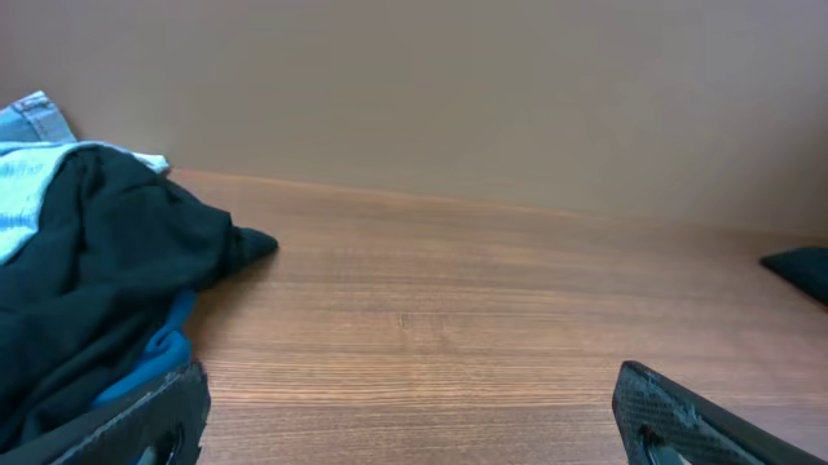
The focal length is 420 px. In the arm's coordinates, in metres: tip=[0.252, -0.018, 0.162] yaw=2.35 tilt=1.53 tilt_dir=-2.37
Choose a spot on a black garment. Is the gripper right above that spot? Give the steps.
Black garment: pixel (131, 244)
Where the gripper would land: below the image
Error right in the image ~ -0.184 m
Error up in the image ~ 0.189 m
Image right, in the arm's axes = (cos(yaw), sin(yaw)) = (cos(2.35), sin(2.35)) = (-0.703, 0.711)
Image up, in the arm's axes = (-sin(yaw), cos(yaw)) = (-0.711, -0.703)
Move = error right * image right + error up * image up = -0.184 * (-0.703, 0.711) + 0.189 * (-0.711, -0.703) = (-0.005, -0.264) m
New position = tip + move = (0.252, -0.018) + (-0.005, -0.264) = (0.247, -0.282) m
Distance to move = sqrt((-0.005)**2 + (-0.264)**2) = 0.264 m
Lined up (within 0.02 m)? 0.264 >= 0.02, so no
